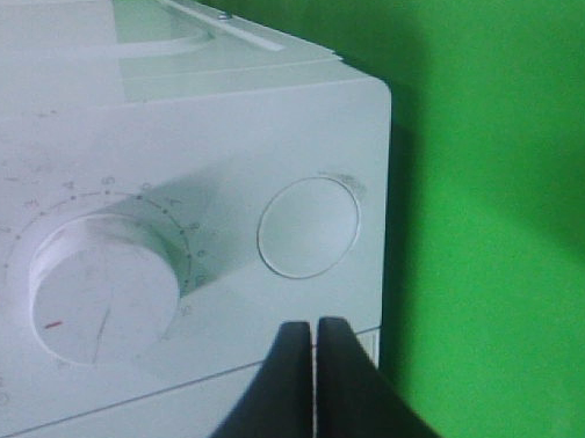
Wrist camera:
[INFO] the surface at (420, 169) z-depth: 8 inches
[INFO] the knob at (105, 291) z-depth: 6 inches
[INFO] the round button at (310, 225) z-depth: 7 inches
